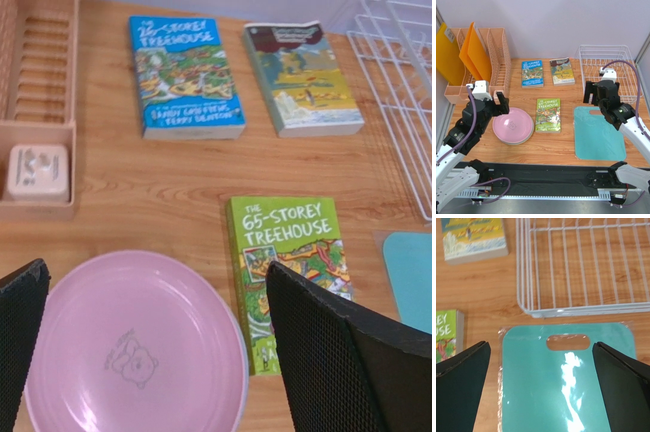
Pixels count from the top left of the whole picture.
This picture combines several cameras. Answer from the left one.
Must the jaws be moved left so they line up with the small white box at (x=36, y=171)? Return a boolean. true
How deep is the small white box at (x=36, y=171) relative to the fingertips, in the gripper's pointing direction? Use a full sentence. Along the tool axis, the small white box at (x=36, y=171) sits beyond the tool tip by 20 centimeters.
